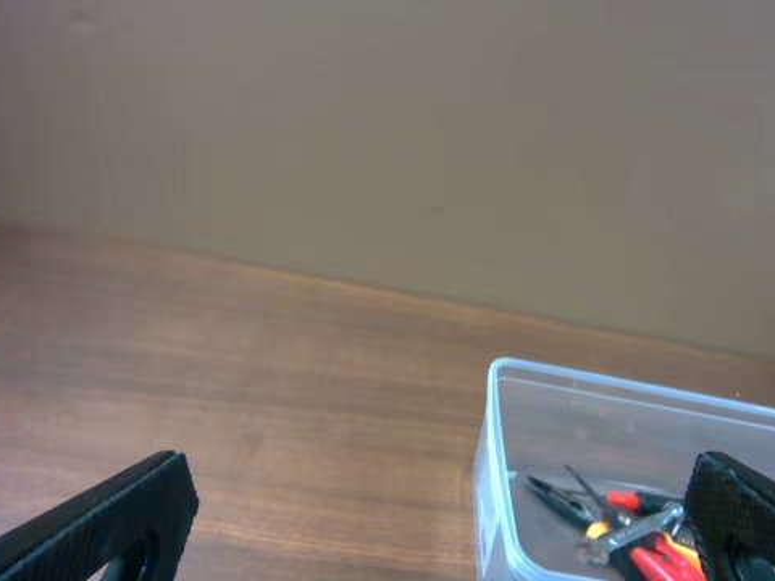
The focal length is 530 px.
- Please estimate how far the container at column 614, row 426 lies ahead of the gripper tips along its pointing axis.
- approx. 9.9 inches
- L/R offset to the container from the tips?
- 5.2 inches to the right
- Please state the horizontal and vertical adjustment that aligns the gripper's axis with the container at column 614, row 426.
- 5.2 inches to the right; 8.0 inches down
